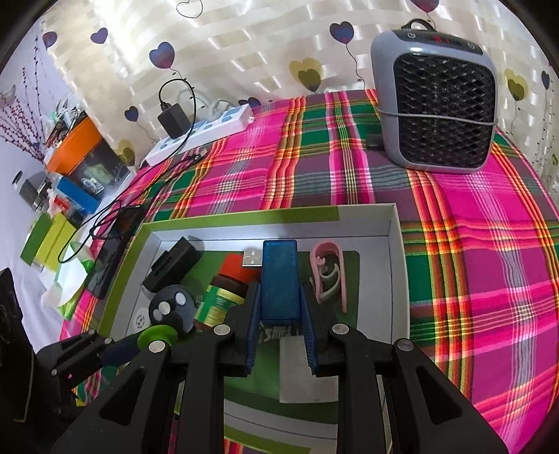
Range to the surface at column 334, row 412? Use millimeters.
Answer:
~89 millimeters
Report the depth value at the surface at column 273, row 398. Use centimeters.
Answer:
~10.5 centimeters
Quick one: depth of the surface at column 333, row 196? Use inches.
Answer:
~7.3 inches
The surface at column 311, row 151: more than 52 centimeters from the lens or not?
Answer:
no
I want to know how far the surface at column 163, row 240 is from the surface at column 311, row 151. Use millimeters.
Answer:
~199 millimeters
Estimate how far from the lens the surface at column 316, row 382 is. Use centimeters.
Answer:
~8.9 centimeters
